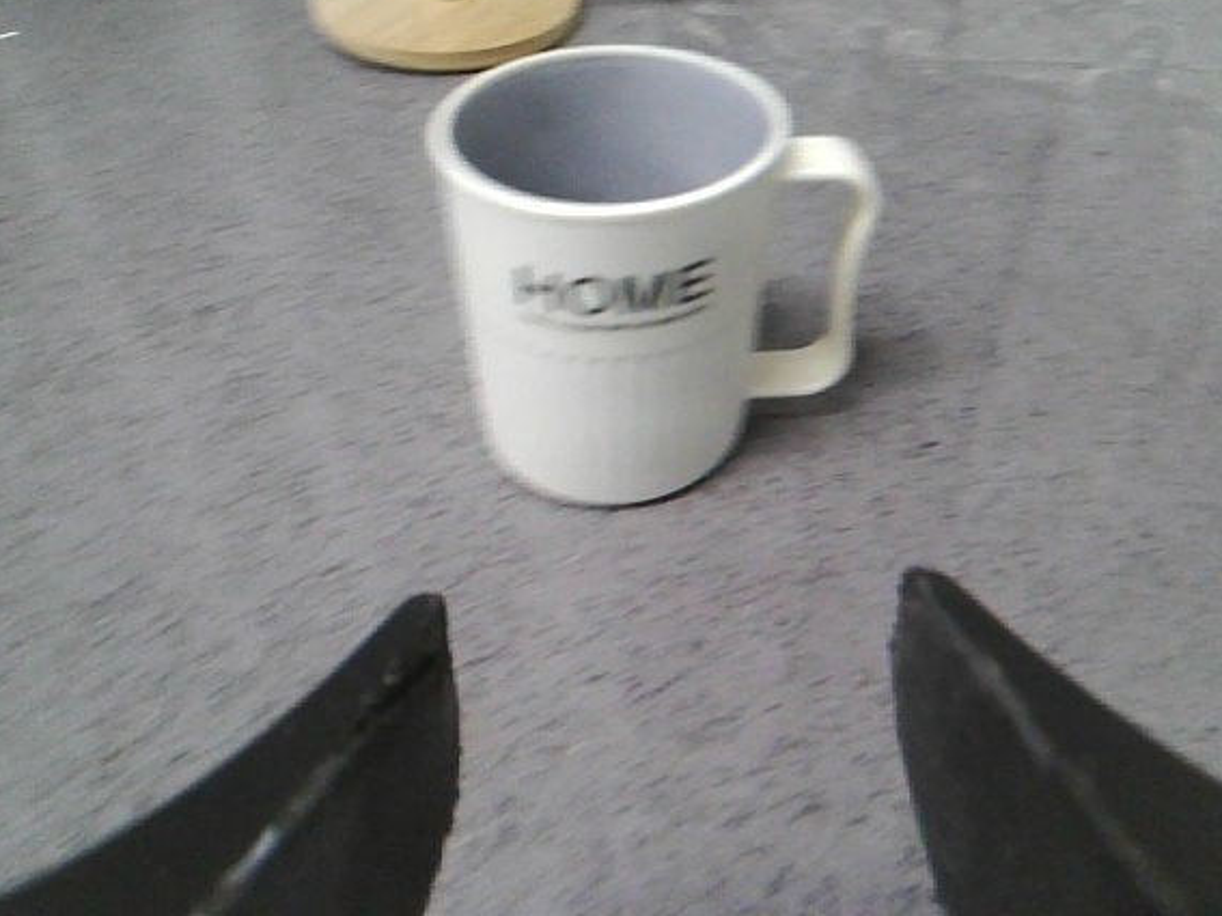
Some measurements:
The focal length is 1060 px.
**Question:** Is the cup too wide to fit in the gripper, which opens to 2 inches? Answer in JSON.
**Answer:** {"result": true}

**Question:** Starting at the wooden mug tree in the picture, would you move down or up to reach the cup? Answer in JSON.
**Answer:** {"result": "down"}

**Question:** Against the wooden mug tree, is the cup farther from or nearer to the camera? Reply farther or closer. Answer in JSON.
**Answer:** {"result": "closer"}

